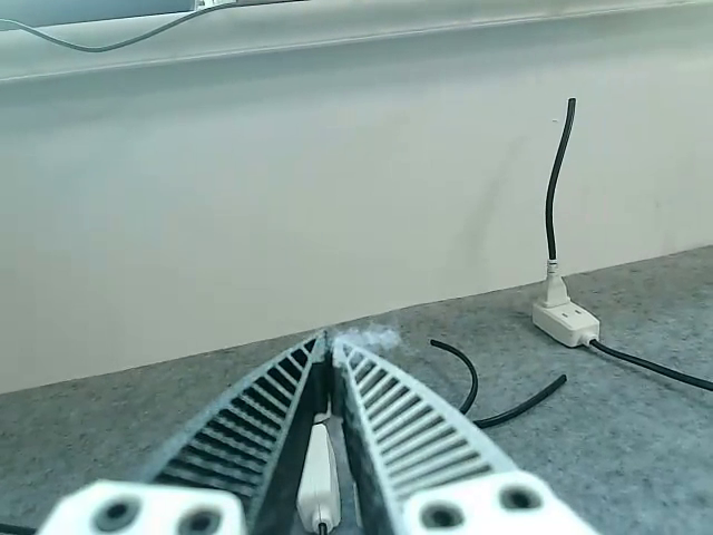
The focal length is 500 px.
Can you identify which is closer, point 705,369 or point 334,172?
point 705,369

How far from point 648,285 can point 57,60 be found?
0.546m

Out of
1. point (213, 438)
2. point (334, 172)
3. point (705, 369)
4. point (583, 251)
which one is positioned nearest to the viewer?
point (213, 438)

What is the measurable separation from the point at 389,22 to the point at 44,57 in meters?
0.255

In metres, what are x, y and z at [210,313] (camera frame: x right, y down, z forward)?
(-0.133, 0.041, 0.459)

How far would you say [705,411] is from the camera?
0.310 meters

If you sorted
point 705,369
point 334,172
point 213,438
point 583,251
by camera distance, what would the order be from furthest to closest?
1. point 583,251
2. point 334,172
3. point 705,369
4. point 213,438

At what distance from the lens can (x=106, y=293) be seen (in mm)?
431

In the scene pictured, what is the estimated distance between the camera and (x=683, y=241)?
22.10 inches

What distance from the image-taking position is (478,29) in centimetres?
42.4

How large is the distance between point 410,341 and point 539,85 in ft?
0.856

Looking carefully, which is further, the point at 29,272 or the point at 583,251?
the point at 583,251

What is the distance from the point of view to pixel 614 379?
1.166 ft

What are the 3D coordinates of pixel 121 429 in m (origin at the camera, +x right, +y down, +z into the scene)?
(-0.166, 0.114, 0.359)

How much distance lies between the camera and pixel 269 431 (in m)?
0.098

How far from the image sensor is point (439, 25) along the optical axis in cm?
40.5

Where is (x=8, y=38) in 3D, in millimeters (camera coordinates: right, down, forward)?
(-244, -162, 351)

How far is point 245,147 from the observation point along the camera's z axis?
418 millimetres

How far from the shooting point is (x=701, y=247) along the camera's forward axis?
0.570 meters

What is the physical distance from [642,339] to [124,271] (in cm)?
43.0

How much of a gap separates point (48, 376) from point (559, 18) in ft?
1.759

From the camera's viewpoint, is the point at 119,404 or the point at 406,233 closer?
the point at 119,404

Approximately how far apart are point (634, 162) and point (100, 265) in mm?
516
